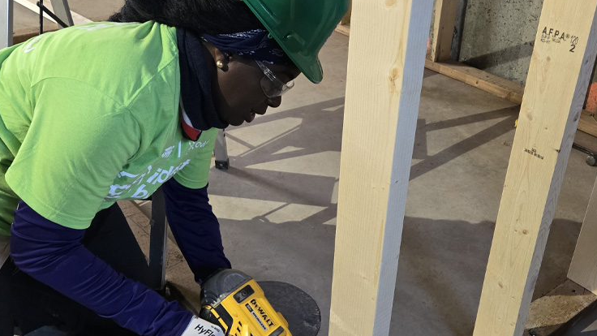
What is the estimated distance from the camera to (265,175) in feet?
8.98

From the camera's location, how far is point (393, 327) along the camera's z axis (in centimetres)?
195

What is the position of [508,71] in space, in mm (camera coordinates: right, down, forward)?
(1222, -564, 3589)

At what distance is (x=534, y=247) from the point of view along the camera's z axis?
1549 millimetres

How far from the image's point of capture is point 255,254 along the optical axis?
88.1 inches

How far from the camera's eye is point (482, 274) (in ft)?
7.18

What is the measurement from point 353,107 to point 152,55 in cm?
44

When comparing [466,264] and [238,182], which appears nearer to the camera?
[466,264]

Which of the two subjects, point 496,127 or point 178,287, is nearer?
point 178,287

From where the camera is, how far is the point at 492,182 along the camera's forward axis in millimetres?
2714

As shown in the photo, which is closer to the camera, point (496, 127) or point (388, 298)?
point (388, 298)

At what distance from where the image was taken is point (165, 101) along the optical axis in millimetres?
1196

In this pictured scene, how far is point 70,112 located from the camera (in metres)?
1.14

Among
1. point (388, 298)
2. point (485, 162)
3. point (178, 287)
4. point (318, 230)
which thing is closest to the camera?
point (388, 298)

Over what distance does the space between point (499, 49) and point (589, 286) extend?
1883 millimetres

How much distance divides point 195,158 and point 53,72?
1.70ft

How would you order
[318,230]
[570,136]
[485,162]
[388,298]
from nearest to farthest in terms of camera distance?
[388,298] → [570,136] → [318,230] → [485,162]

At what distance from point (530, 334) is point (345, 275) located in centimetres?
101

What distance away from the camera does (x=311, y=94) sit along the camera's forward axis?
348 cm

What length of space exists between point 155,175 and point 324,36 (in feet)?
1.64

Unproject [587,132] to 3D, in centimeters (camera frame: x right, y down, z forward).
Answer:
(146, -18, 309)

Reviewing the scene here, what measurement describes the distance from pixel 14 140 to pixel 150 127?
0.32 meters

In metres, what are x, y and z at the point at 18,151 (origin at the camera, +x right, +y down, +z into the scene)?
(-0.56, -0.03, 1.27)
